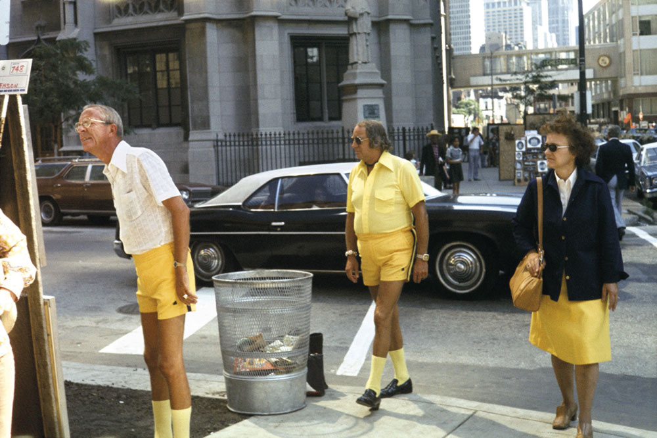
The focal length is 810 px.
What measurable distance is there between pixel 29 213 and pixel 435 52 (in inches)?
1543

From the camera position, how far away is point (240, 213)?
10359 millimetres

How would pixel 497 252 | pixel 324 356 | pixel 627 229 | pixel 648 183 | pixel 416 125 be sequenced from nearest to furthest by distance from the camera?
1. pixel 324 356
2. pixel 497 252
3. pixel 627 229
4. pixel 648 183
5. pixel 416 125

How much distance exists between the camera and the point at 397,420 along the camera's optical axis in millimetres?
5125

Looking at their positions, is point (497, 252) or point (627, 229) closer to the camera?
point (497, 252)

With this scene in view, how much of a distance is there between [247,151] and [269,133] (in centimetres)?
119

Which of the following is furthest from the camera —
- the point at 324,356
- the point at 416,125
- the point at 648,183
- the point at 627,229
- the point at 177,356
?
the point at 416,125

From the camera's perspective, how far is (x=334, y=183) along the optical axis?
9.98 metres

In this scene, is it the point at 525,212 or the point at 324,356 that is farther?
the point at 324,356

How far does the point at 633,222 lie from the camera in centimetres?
1669

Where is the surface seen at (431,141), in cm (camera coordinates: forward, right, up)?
(2089, 266, 200)

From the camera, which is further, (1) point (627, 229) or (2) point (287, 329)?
(1) point (627, 229)

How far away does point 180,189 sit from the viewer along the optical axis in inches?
714

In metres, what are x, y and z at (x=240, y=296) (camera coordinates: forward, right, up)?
(5.29, -0.57, -0.51)

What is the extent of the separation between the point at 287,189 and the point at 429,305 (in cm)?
233

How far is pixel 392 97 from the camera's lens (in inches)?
1109

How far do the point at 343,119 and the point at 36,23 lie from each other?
1447cm

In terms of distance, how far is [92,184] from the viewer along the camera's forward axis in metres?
19.5

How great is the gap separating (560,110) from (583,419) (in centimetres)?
183

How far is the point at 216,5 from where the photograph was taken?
27016 millimetres

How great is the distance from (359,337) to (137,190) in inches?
165

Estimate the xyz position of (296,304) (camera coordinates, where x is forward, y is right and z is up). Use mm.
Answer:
(5297, -209, -558)

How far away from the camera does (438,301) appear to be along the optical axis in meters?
9.48
